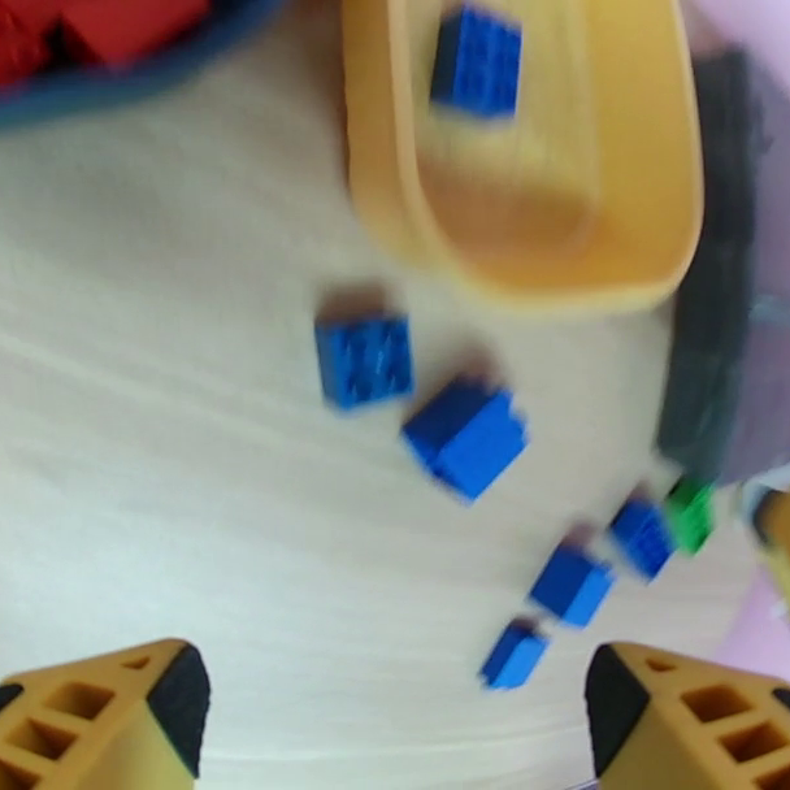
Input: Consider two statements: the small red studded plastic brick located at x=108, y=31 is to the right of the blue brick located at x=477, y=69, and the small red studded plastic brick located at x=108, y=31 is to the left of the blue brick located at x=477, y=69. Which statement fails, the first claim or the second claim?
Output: The first claim.
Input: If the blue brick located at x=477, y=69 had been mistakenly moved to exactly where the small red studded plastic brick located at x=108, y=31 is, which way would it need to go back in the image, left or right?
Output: Right.
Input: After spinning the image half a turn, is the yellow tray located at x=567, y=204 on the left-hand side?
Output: Yes.
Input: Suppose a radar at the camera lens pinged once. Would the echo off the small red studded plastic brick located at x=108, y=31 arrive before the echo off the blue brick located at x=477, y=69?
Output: Yes.
